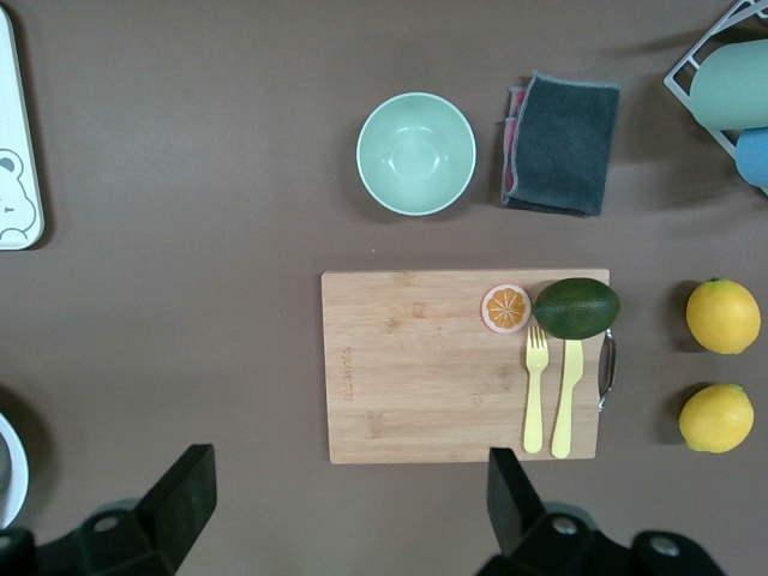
The cutting board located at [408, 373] closer than 0.73 m to the fingertips? Write 1 for yes and 0 for no.
Answer:
1
